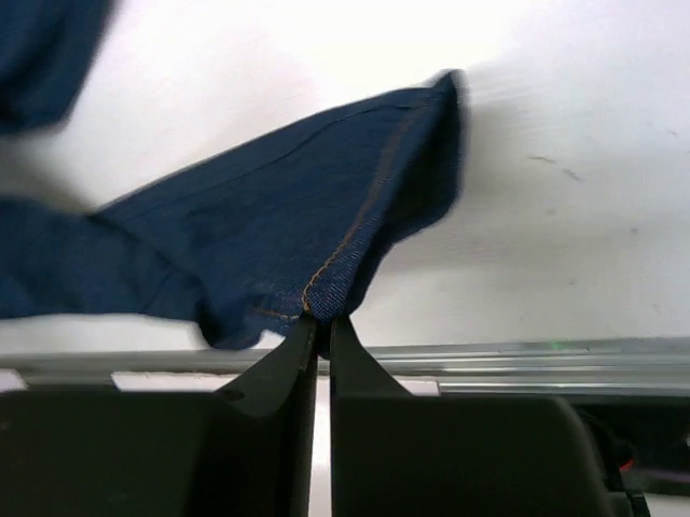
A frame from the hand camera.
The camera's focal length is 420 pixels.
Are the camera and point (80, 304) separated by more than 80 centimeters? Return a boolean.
false
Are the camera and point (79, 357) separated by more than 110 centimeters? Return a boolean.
false
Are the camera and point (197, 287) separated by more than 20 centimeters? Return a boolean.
true
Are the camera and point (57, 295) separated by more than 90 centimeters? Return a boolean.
false
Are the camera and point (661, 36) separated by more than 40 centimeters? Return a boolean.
false
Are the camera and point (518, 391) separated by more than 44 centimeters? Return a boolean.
false
